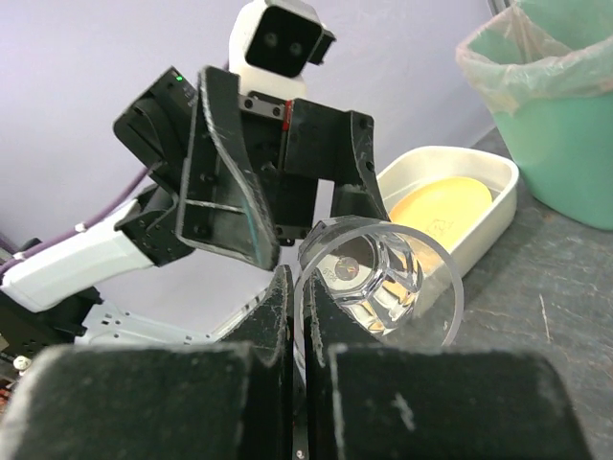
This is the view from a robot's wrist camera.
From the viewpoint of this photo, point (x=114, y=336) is 0.461 metres away.
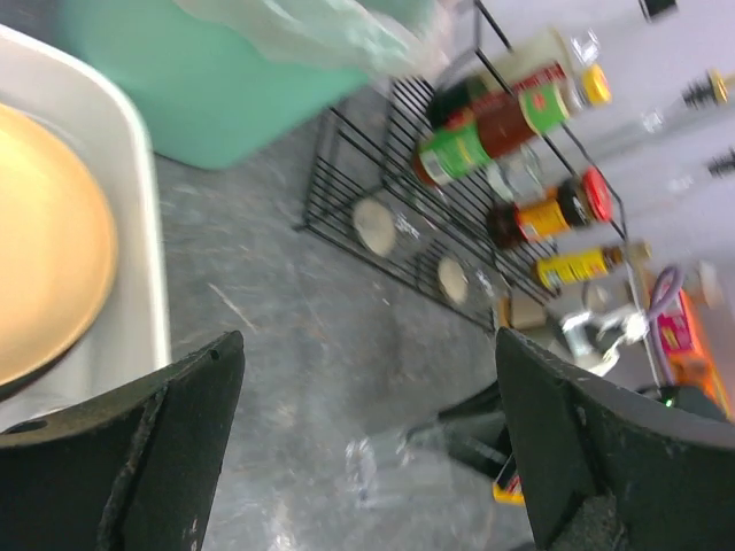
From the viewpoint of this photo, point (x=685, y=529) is 0.062 metres away.
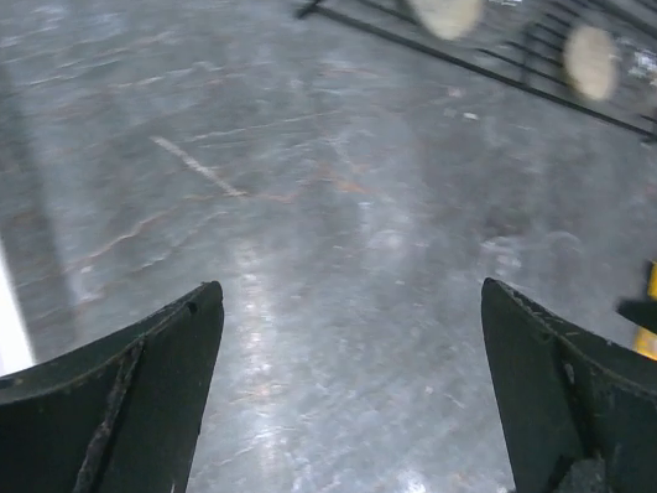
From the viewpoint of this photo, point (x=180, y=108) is 0.304 metres away.
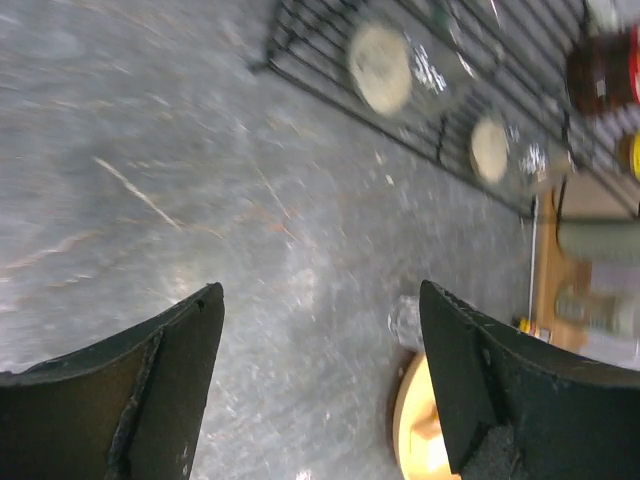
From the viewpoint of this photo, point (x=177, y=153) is 0.274 metres away.
